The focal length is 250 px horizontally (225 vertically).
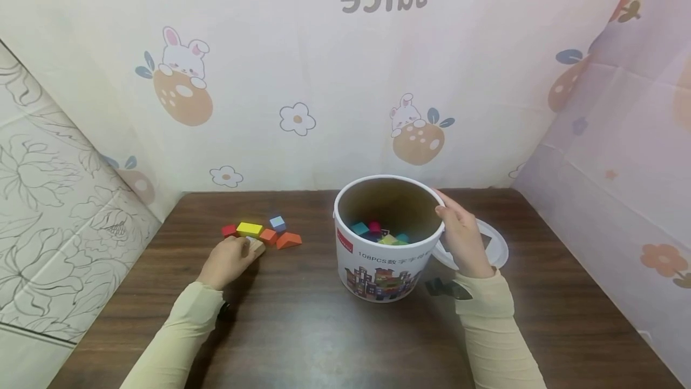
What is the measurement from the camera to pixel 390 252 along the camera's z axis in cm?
35.4

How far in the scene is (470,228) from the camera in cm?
36.3

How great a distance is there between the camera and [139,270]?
22.19 inches

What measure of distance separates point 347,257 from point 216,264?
231mm

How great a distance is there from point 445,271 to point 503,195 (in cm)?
37.7

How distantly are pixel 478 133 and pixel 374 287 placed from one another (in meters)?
0.476

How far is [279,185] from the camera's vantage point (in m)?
0.756

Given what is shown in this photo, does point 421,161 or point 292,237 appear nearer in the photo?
point 292,237

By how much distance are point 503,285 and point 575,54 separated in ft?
1.560

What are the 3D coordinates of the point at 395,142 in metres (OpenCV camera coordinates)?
(0.153, -0.152, 0.651)

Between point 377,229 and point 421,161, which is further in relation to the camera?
point 421,161

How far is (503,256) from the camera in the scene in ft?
1.832

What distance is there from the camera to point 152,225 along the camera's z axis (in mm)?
655

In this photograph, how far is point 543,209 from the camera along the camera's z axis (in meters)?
0.638

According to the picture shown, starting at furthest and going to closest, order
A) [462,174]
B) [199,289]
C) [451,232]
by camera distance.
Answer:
[462,174] → [199,289] → [451,232]

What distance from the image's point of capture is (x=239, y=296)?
513mm

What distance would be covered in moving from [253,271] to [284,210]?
7.51 inches

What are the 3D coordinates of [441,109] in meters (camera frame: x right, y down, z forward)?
(0.242, -0.218, 0.578)

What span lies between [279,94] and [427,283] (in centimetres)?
59.1

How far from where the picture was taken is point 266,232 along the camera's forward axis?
23.80 inches

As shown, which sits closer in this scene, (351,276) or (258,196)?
(351,276)

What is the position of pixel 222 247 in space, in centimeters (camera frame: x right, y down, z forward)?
(-21.7, 10.9, 47.8)

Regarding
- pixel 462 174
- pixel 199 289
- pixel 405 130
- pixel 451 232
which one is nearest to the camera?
pixel 451 232
